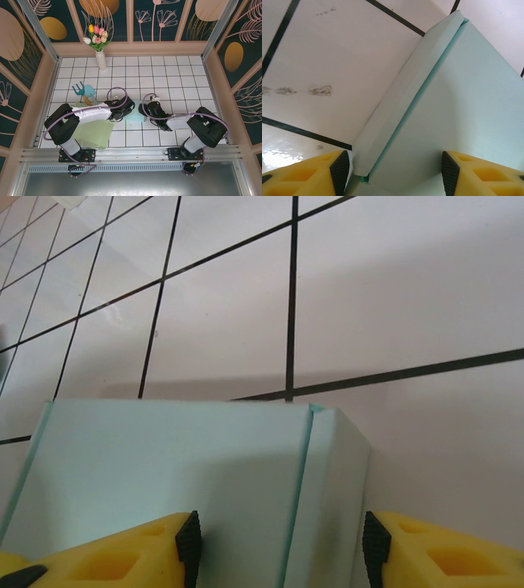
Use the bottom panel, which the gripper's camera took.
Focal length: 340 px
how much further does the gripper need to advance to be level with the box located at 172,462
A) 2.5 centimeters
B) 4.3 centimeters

A) 2.5 centimeters

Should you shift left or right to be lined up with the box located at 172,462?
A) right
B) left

B) left

